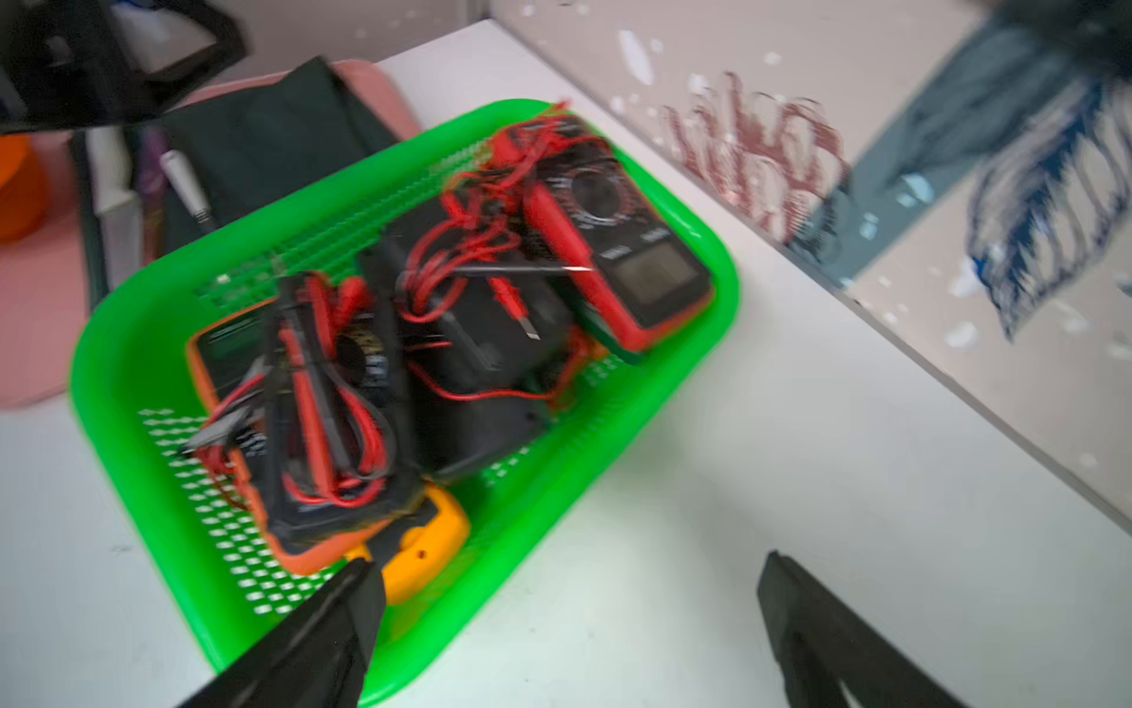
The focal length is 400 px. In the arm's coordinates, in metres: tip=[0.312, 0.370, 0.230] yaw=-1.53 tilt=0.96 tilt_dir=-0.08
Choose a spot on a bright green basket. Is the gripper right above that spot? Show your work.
Bright green basket: at (111, 380)
Where the gripper would land: (518, 576)
Gap right in the picture ≈ -0.228 m
Gap up in the picture ≈ 0.084 m
Picture right, in the arm's axes = (cos(yaw), sin(yaw)) = (cos(-1.53), sin(-1.53)) = (0.041, -0.999)
Picture up, in the arm's axes = (-sin(yaw), cos(yaw)) = (0.999, 0.041)
Move = gap right × picture right + gap up × picture up = -0.228 × (0.041, -0.999) + 0.084 × (0.999, 0.041) = (0.075, 0.231) m
Goal = tip + move = (0.312, 0.370) + (0.075, 0.231) = (0.387, 0.601) m
Length of the move = √(0.075² + 0.231²) = 0.243 m
Lined up (within 0.02 m)? 0.243 ≥ 0.02, so no
